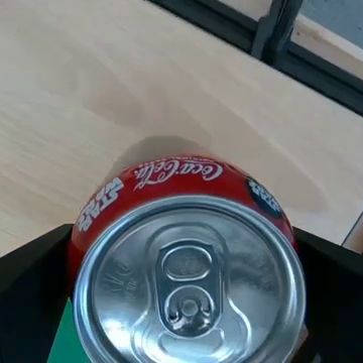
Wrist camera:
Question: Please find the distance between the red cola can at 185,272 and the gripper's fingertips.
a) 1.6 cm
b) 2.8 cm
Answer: b)

